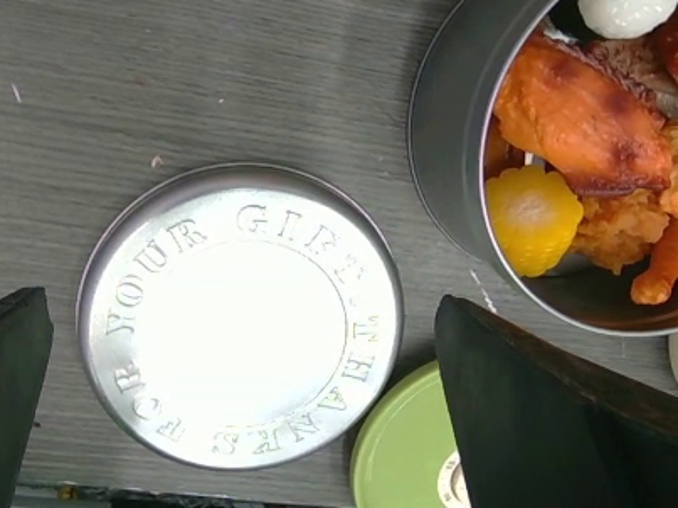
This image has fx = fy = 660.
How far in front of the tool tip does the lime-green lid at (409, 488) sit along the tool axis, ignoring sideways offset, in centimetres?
1.7 cm
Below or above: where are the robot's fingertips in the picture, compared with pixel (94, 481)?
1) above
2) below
1) above
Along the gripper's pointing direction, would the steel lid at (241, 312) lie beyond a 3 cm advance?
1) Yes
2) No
1) Yes
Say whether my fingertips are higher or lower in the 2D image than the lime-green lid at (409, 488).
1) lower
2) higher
2) higher
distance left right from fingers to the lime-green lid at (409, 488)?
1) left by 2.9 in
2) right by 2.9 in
2) right by 2.9 in
